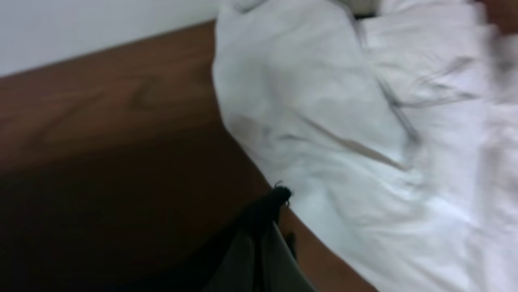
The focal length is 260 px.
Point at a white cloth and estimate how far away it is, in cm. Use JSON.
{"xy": [378, 162], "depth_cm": 26.7}
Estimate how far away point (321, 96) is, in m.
0.296
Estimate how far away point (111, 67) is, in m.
0.349
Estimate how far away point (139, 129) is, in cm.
32.8
